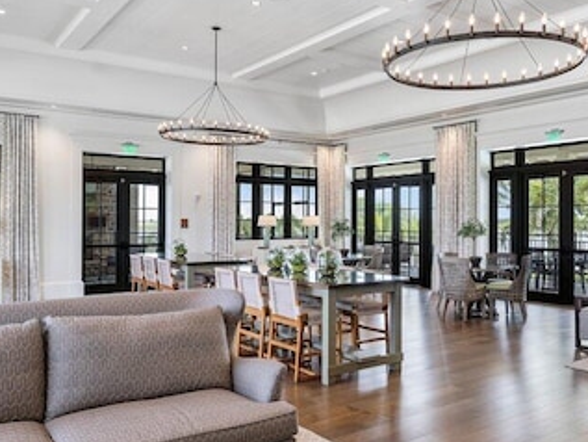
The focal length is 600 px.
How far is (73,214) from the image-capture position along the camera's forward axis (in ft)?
35.7

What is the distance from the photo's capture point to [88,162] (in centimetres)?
1123

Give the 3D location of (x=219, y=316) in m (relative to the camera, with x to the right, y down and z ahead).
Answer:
(-0.44, 0.58, 3.72)

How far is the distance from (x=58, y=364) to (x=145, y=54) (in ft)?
25.4

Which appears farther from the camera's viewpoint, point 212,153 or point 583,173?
point 212,153

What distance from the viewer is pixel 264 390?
3371mm

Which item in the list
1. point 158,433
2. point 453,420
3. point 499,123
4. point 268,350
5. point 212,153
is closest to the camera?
point 158,433

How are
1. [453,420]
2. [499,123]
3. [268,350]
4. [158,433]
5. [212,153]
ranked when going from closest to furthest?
[158,433] < [453,420] < [268,350] < [499,123] < [212,153]

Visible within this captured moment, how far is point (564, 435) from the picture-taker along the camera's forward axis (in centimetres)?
404

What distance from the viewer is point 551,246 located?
9.85 m

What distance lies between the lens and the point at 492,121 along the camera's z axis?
33.8ft

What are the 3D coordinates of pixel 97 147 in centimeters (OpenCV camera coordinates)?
(-356, -136, 1112)

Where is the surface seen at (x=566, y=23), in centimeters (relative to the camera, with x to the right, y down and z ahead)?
(355, -257, 740)

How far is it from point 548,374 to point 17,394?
4544 millimetres

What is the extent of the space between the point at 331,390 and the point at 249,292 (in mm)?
1499

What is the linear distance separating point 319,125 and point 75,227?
550cm

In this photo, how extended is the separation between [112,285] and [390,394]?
303 inches

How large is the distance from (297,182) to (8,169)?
6024mm

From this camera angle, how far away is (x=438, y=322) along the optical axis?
8259 mm

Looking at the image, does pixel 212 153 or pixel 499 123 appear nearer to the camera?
pixel 499 123

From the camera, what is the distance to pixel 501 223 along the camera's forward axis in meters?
10.7

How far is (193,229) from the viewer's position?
476 inches

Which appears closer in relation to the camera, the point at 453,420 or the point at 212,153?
the point at 453,420
